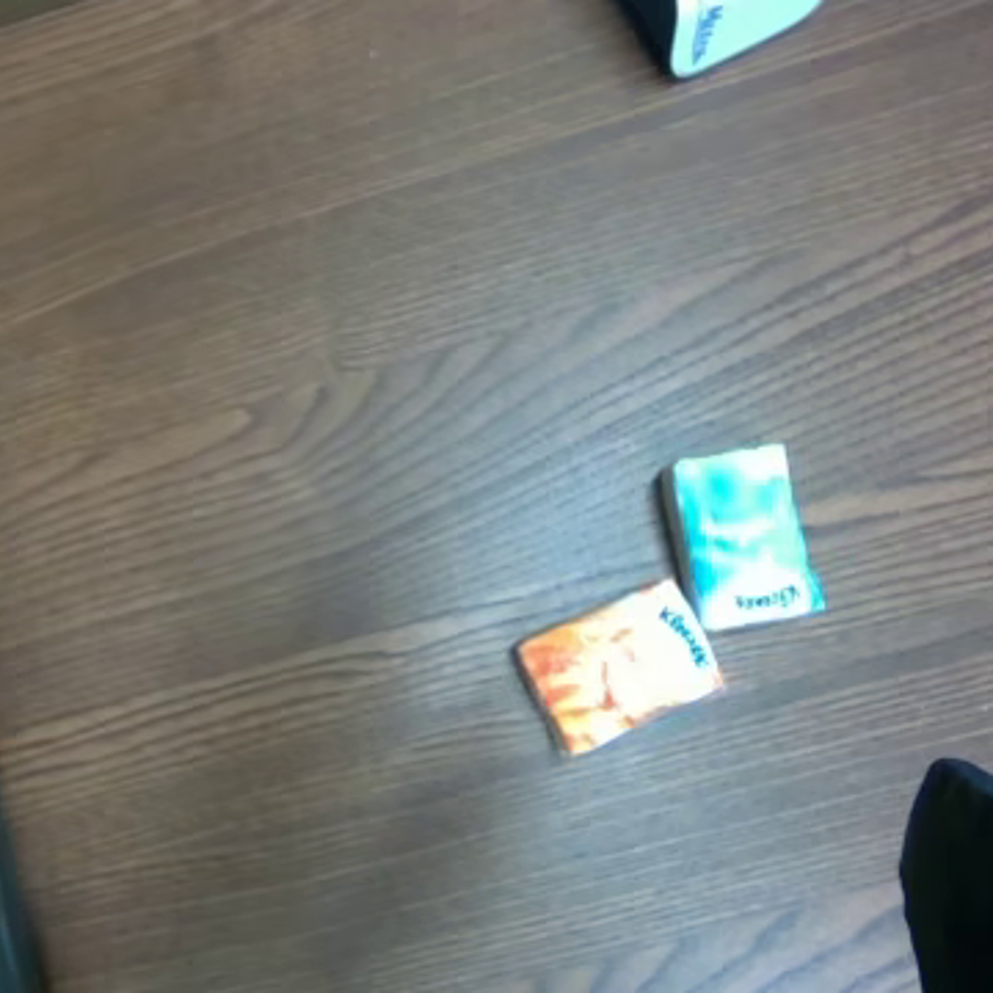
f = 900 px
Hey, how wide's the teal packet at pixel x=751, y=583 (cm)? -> About 5.1 cm.
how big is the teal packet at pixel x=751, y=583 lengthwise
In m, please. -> About 0.072 m.
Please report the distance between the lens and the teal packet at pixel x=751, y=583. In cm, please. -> About 37.5 cm.
